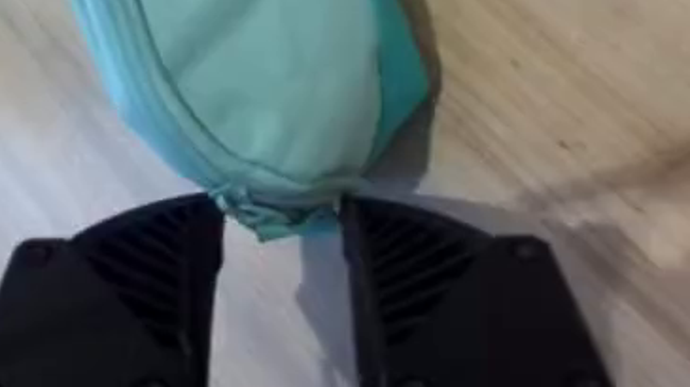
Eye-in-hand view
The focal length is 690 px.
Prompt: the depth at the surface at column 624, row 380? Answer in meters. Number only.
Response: 0.212

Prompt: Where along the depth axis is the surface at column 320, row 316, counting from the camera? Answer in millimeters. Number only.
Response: 254

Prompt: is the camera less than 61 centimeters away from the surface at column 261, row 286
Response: Yes.

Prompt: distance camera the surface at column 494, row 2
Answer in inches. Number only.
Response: 8.6

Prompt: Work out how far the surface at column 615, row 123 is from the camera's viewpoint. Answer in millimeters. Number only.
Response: 207

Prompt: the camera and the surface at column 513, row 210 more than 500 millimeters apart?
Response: No.

